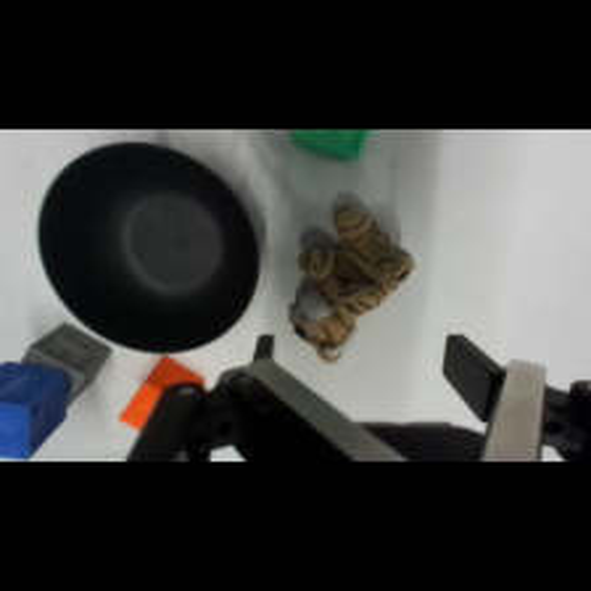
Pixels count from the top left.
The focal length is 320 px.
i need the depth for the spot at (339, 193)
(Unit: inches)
Somewhere near 11.8 inches.
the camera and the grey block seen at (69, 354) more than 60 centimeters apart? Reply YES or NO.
NO
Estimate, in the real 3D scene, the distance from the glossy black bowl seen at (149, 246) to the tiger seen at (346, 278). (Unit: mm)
About 193 millimeters.
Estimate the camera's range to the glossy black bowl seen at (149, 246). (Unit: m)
It's 0.310 meters away.
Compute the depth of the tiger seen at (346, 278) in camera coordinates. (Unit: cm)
Estimated at 28.6 centimeters.
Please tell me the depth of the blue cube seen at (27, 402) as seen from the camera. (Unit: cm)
Close to 25.9 centimeters.
